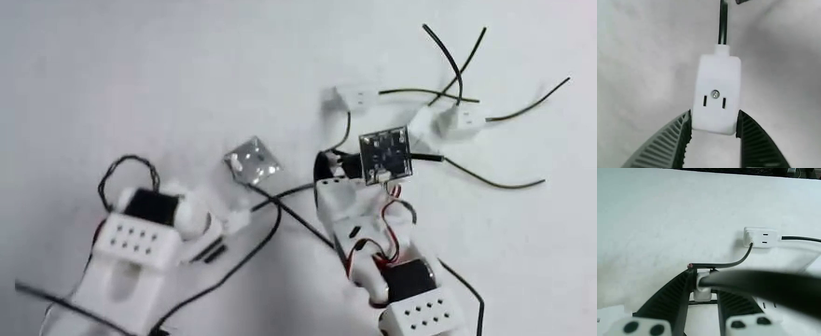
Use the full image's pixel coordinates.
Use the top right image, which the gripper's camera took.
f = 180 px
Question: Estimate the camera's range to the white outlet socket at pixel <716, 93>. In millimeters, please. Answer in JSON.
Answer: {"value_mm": 108}

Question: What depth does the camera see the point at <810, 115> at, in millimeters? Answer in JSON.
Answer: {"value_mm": 161}

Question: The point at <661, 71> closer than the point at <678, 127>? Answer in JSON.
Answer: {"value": false}

